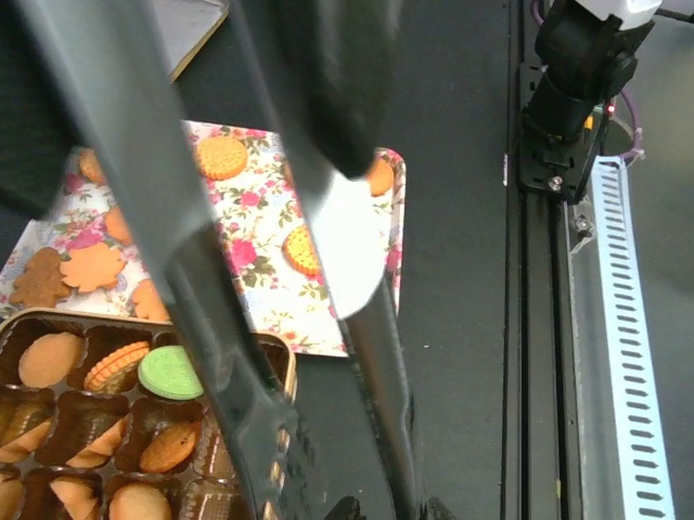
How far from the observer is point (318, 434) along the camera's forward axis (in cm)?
33.5

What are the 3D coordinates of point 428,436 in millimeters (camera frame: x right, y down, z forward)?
(60, 128, 337)

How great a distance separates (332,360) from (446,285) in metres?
0.117

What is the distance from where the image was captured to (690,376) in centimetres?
36.8

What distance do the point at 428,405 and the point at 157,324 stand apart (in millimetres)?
197

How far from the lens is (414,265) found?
40.9cm

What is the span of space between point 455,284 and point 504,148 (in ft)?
0.590

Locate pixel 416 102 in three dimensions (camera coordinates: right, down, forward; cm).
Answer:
(7.8, -17.4, 51.5)

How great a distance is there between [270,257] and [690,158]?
0.479m

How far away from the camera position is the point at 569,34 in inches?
15.22

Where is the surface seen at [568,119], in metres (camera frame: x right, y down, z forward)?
(0.223, -0.141, 0.455)

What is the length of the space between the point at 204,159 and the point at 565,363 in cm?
35.8

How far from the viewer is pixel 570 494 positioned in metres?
0.319

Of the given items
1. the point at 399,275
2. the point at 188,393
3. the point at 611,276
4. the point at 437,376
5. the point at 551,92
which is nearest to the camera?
the point at 188,393

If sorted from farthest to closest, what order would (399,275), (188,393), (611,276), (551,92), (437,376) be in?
(551,92) → (611,276) → (399,275) → (437,376) → (188,393)

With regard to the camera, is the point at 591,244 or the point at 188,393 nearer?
the point at 188,393

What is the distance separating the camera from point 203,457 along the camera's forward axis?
0.942 ft

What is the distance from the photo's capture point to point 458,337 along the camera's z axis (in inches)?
14.86

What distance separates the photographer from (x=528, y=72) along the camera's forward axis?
0.546 metres

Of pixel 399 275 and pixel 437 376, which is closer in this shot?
pixel 437 376

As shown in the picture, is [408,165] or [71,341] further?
[408,165]

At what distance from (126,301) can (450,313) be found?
25.3 centimetres

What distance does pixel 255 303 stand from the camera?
0.380 metres
